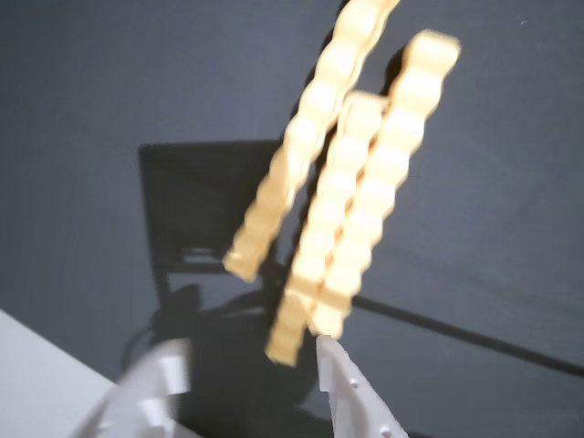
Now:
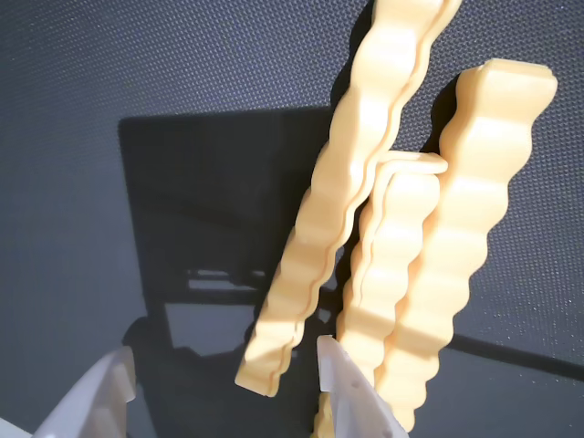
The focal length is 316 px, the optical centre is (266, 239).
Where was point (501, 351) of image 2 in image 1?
[418, 260]
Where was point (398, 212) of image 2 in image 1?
[353, 131]
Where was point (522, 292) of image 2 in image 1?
[435, 213]
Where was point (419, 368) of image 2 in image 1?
[356, 256]
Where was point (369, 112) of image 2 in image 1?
[341, 55]
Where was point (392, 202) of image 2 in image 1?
[350, 122]
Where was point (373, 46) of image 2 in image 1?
[349, 10]
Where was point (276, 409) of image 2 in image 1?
[248, 304]
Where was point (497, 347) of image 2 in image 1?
[415, 256]
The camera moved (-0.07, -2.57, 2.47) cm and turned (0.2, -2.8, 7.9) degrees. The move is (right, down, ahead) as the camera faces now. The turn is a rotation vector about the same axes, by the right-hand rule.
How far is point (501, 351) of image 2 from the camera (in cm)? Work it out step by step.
Match in image 1: (418, 260)
Lens distortion: small
Corrected for the turn = (418, 260) rotated by (-0.2, 2.8, -7.9) degrees = (439, 239)
Parallax in y = 239 − 351 = -112 px
Pixels from centre = 239 − 239 = 0 px
Depth = (focal length × move down − pixels from centre × move ahead) / parallax = (316 × (-2.57) − 0 × 2.47) / (-112) = (-812.12 − 0) / (-112) = -812.12 / (-112) = 7.3 cm
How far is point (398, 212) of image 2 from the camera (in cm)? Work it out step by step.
Match in image 1: (353, 131)
Lens distortion: small
Corrected for the turn = (353, 131) rotated by (-0.2, 2.8, -7.9) degrees = (354, 119)
Parallax in y = 119 − 212 = -93 px
Pixels from centre = 119 − 239 = -120 px
Depth = (focal length × move down − pixels from centre × move ahead) / parallax = (316 × (-2.57) − (-120) × 2.47) / (-93) = (-812.12 − (-296.4)) / (-93) = -515.72 / (-93) = 5.5 cm
